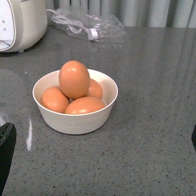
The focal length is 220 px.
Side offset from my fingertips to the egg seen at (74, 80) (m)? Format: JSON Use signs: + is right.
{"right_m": -0.019}
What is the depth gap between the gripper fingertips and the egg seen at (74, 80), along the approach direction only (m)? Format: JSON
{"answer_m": 0.167}
